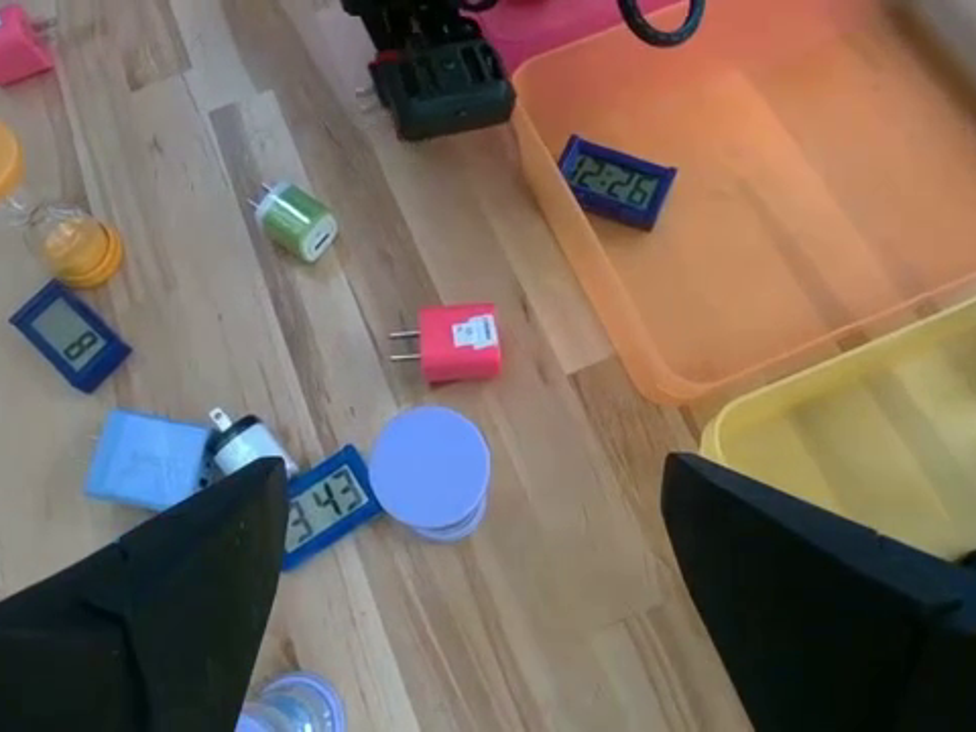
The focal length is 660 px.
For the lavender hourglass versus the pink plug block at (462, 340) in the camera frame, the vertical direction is down.
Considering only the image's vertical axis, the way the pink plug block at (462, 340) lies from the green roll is down.
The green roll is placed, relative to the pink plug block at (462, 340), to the left in this shot.
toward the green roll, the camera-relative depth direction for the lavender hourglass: farther
